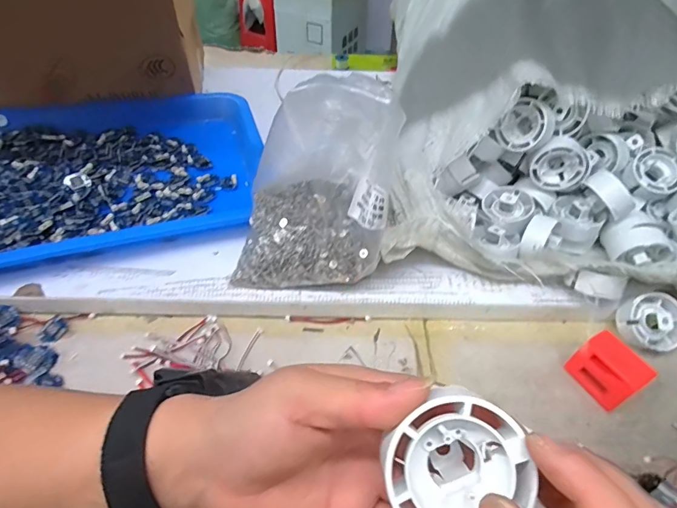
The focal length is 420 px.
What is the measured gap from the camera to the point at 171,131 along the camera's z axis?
67.6cm

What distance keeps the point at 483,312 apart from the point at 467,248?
2.73 inches

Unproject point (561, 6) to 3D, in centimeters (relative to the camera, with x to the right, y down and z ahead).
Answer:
(24.7, -27.4, 46.4)

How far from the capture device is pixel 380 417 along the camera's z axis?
6.11 inches

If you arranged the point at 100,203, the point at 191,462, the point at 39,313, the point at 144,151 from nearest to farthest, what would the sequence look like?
the point at 191,462
the point at 39,313
the point at 100,203
the point at 144,151

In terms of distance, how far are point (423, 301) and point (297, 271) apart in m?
0.135

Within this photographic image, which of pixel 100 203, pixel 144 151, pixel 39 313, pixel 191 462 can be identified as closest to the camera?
pixel 191 462

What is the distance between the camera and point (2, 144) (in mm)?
603

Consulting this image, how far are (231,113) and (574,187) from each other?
0.511 meters

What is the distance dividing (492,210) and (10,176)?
618mm

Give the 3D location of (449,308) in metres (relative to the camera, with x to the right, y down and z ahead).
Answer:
(0.115, 0.057, 0.435)

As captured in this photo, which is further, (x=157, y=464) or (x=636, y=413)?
(x=636, y=413)

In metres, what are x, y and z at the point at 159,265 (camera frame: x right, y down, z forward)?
(-0.201, 0.013, 0.469)

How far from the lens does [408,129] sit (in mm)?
493

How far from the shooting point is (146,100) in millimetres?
677

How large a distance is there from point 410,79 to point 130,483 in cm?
50.8

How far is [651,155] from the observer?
1.561ft

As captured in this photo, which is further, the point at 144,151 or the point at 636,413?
the point at 144,151

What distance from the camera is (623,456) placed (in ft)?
1.150

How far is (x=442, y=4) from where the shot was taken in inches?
21.41

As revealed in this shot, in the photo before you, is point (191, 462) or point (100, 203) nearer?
point (191, 462)

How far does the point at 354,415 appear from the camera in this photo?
15.7 centimetres

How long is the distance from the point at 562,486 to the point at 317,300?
318 millimetres
